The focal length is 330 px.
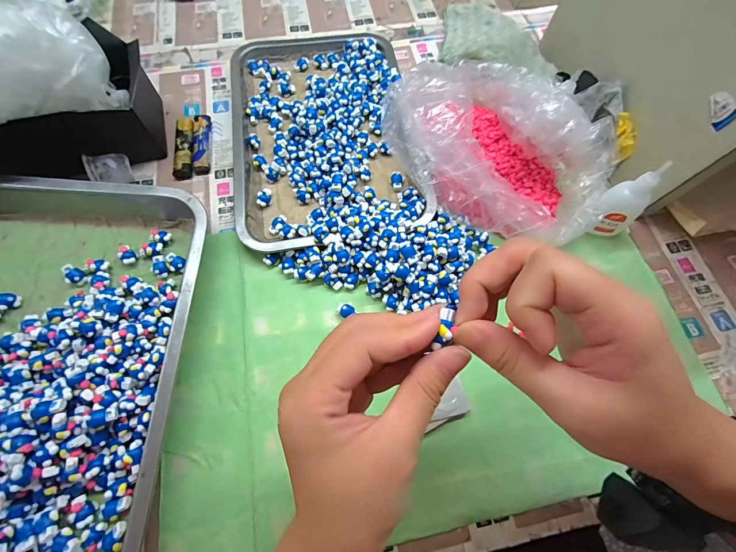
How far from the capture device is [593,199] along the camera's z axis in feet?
1.086

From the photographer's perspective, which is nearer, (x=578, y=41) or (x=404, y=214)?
(x=404, y=214)

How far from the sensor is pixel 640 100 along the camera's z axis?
37.0cm

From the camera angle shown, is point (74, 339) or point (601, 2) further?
point (601, 2)

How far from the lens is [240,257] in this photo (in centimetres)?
33.7

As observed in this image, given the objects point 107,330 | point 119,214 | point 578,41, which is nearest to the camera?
point 107,330

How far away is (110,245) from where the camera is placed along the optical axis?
1.092 ft

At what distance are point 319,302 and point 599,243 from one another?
312 mm

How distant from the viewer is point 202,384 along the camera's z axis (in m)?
0.290

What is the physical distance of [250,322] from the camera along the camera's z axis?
312 millimetres

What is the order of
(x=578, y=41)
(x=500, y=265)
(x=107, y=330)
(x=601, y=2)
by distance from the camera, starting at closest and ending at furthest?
(x=500, y=265), (x=107, y=330), (x=601, y=2), (x=578, y=41)

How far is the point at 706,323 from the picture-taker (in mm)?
322

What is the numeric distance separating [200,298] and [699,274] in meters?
0.512

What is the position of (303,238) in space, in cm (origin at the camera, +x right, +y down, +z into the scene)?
(-6.5, -3.8, 32.8)

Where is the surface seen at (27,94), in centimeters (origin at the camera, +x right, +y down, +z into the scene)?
(-28.6, -15.3, 27.4)

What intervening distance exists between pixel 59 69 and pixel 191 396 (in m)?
0.297

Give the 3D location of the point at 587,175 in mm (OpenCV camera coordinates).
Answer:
(221, -101, 329)

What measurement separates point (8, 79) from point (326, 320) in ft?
1.063

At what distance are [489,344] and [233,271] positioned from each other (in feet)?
0.876

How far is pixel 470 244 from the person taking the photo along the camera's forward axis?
0.343 metres

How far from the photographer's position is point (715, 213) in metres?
0.354

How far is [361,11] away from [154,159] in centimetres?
37.5
